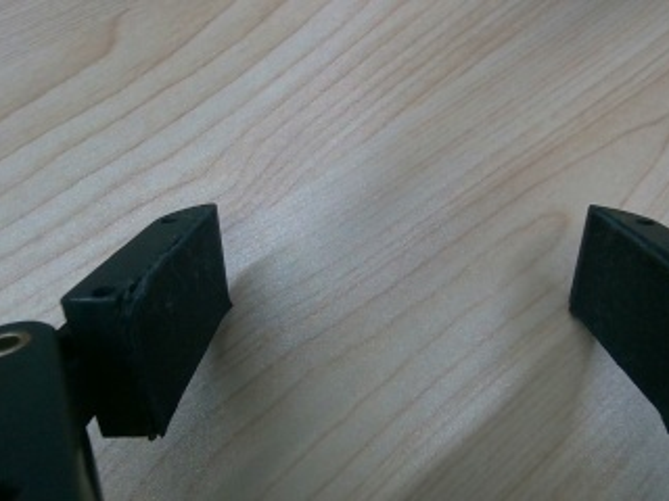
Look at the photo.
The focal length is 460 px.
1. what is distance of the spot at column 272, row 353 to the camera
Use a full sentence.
Along the camera's viewing axis, the spot at column 272, row 353 is 9.7 cm out.
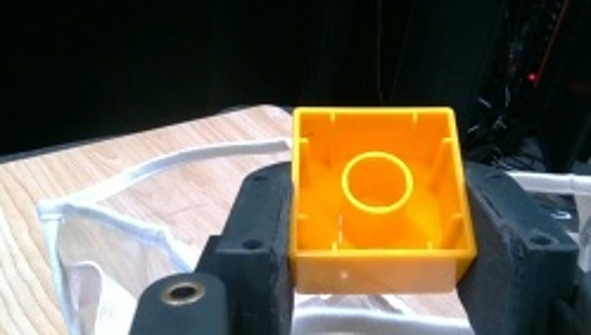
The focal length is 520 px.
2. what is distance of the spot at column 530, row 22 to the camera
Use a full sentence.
Along the camera's viewing axis, the spot at column 530, row 22 is 197.5 cm out.
